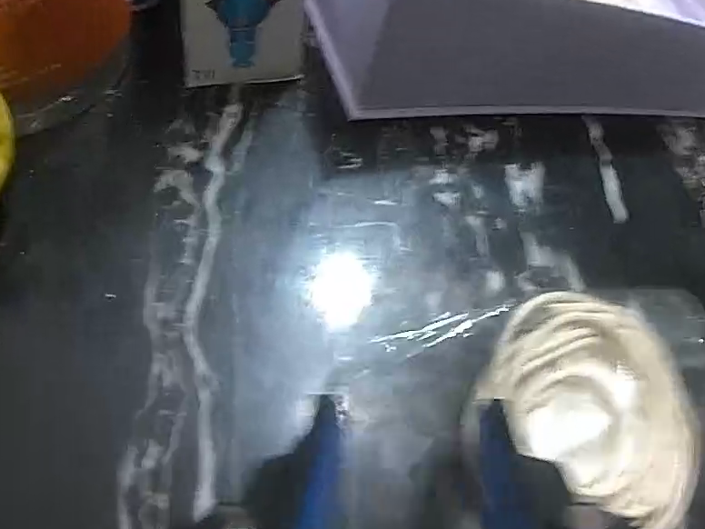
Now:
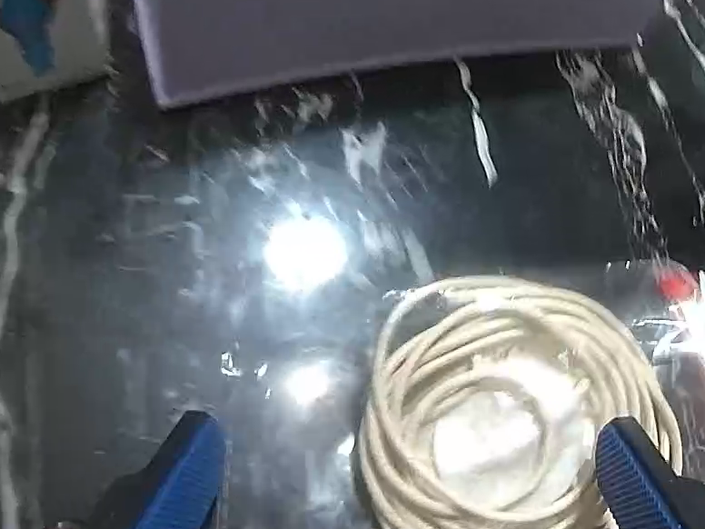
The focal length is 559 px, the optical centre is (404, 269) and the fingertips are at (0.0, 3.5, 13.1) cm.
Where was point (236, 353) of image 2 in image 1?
[433, 337]
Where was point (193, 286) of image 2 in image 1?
[396, 276]
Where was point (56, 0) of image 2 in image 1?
[275, 2]
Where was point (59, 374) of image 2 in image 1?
[271, 339]
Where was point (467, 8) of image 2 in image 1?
[598, 74]
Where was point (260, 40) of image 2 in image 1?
[448, 76]
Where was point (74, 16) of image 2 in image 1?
[285, 21]
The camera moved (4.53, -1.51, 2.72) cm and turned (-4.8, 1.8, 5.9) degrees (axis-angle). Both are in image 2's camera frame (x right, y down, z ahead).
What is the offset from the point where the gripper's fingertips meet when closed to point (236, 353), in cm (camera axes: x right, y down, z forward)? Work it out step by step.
Same point in image 1: (433, 337)
Lens distortion: small
Corrected for the turn = (433, 337) rotated by (4.8, -1.8, -5.9) degrees = (420, 287)
Parallax in x = 420 − 236 = 184 px
Pixels from centre = 420 − 404 = 16 px
Depth = (focal length × move right − pixels from centre × move ahead) ÷ parallax = (559 × 4.53 − 16 × 2.72) ÷ 184 = (2532.27 − 43.52) ÷ 184 = 2488.75 ÷ 184 = 13.5 cm
Right of the camera ≈ -4.2 cm
Down from the camera ≈ 2.1 cm
From the fingertips = (right, down, depth) − fingertips = (-4.2, 2.1, 13.5) − (0.0, 3.5, 13.1) = (-4.2, -1.4, 0.4) cm
Is that point where the fingertips would close? maybe
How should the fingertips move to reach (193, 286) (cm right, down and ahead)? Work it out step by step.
Same point in image 1: (396, 276)
Lens distortion: small
Corrected for the turn = (396, 276) rotated by (4.8, -1.8, -5.9) degrees = (377, 231)
Parallax in x = 377 − 193 = 184 px
Pixels from centre = 377 − 404 = -27 px
Depth = (focal length × move right − pixels from centre × move ahead) ÷ parallax = (559 × 4.53 − (-27) × 2.72) ÷ 184 = (2532.27 − (-73.44)) ÷ 184 = 2605.71 ÷ 184 = 14.2 cm
Right of the camera ≈ -5.6 cm
Down from the camera ≈ 0.5 cm
From the fingertips = (right, down, depth) − fingertips = (-5.6, 0.5, 14.2) − (0.0, 3.5, 13.1) = (-5.6, -3.0, 1.1) cm
Is that point where the fingertips would close? no
